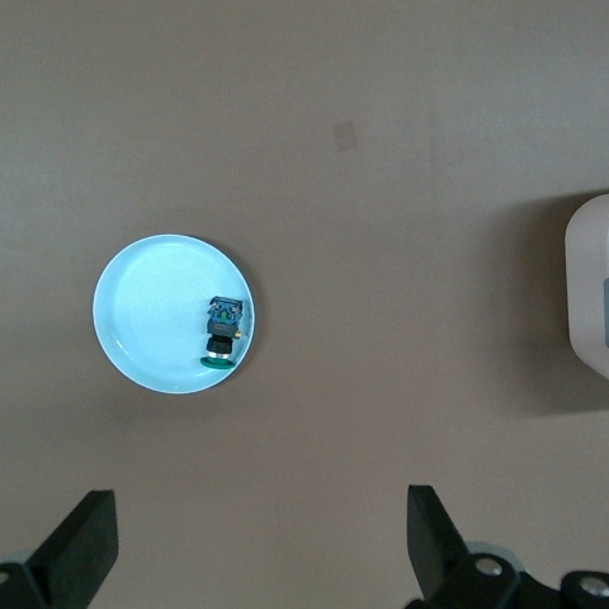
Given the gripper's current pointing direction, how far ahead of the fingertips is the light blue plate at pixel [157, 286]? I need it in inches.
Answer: 16.1 in
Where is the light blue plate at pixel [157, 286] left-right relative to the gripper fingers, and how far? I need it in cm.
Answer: 15.0 cm left
